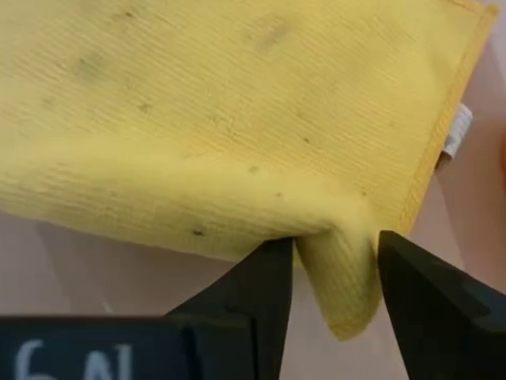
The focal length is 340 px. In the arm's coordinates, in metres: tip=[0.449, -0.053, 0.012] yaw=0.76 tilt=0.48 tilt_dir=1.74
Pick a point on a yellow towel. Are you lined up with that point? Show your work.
Yellow towel: at (337, 238)
Going straight down, the gripper lands at: (337, 248)
Error right in the picture ≈ -0.004 m
Error up in the picture ≈ 0.005 m
Picture right, in the arm's axes = (cos(yaw), sin(yaw)) = (cos(0.76), sin(0.76)) = (0.725, 0.689)
Picture up, in the arm's axes = (-sin(yaw), cos(yaw)) = (-0.689, 0.725)
Move = error right * picture right + error up * picture up = -0.004 * (0.725, 0.689) + 0.005 * (-0.689, 0.725) = (-0.006, 0.001) m
New position = tip + move = (0.449, -0.053) + (-0.006, 0.001) = (0.443, -0.052) m
Length of the move = sqrt((-0.006)^2 + 0.001^2) = 0.006 m
Lined up (within 0.02 m)? 0.006 < 0.02, so yes
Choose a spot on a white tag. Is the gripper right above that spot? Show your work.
White tag: at (455, 132)
Going straight down, the gripper lands at: (337, 248)
Error right in the picture ≈ 0.058 m
Error up in the picture ≈ 0.043 m
Picture right, in the arm's axes = (cos(yaw), sin(yaw)) = (cos(0.76), sin(0.76)) = (0.725, 0.689)
Picture up, in the arm's axes = (-sin(yaw), cos(yaw)) = (-0.689, 0.725)
Move = error right * picture right + error up * picture up = 0.058 * (0.725, 0.689) + 0.043 * (-0.689, 0.725) = (0.012, 0.071) m
New position = tip + move = (0.449, -0.053) + (0.012, 0.071) = (0.461, 0.018) m
Length of the move = sqrt(0.012^2 + 0.071^2) = 0.072 m
Lined up (within 0.02 m)? 0.072 >= 0.02, so no
